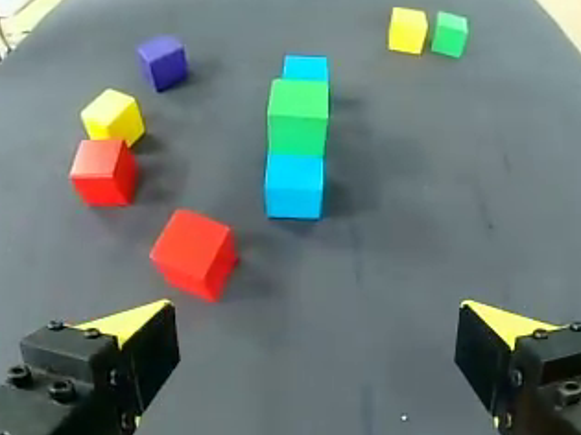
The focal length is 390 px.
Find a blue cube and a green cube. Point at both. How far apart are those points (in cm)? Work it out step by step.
Blue cube: pixel (292, 176), depth ≈ 20.2 cm
Green cube: pixel (296, 111), depth ≈ 18.9 cm
Offset in the image plane ≈ 3.2 cm
Depth offset = 20.2 - 18.9 = 1.3 cm
Straight-line distance = sqrt(offset in the image plane^2 + depth offset^2) = sqrt(3.2^2 + 1.3^2) = 3.5 cm
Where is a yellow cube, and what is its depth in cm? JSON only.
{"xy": [111, 115], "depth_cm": 21.9}
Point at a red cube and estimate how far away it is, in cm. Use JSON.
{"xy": [104, 174], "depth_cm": 19.1}
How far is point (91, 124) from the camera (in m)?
0.219
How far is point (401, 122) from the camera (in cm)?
27.8
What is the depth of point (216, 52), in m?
0.321
